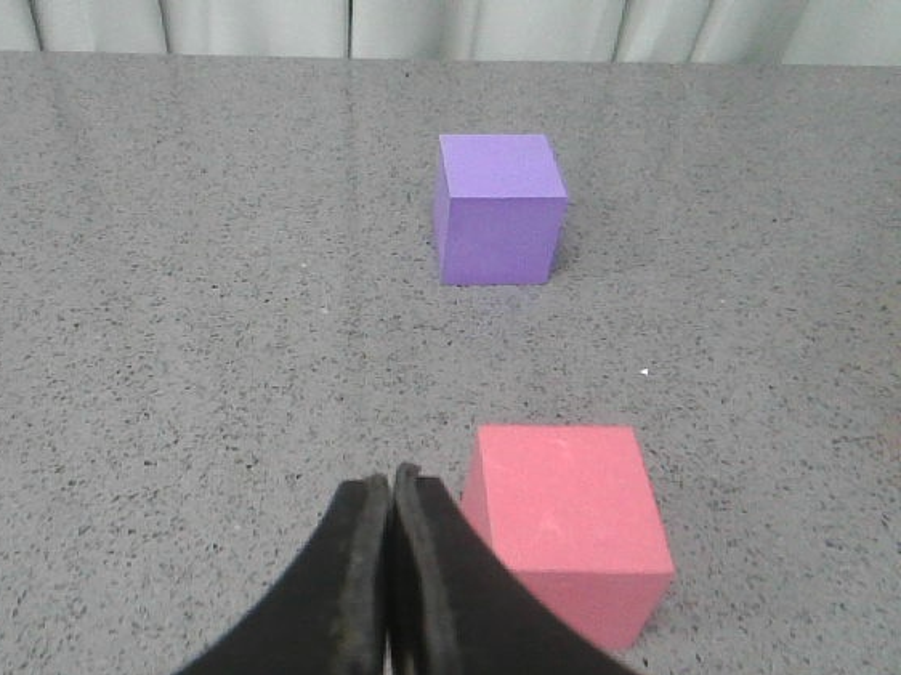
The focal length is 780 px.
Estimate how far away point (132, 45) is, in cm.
62.1
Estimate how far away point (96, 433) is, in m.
0.362
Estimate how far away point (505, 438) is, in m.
0.292
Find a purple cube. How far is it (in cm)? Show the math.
Position in the image: (501, 196)
Edge pixels: (500, 135), (500, 282)
Span in the image = 282 - 135 = 147 px
Actual span ≈ 8.1 cm
Distance = focal length * actual span / span in the image = 780 * 8.1 / 147 = 43.0 cm
